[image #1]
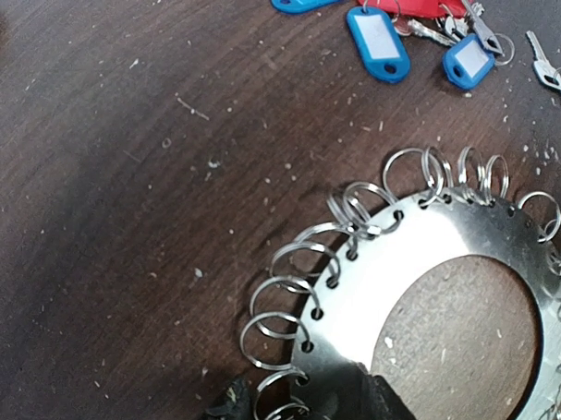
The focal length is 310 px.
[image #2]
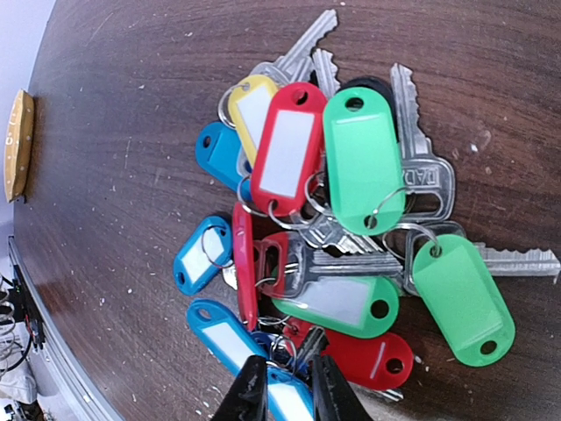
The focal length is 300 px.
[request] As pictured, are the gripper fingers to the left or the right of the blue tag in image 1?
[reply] left
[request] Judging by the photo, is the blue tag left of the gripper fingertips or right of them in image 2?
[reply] left
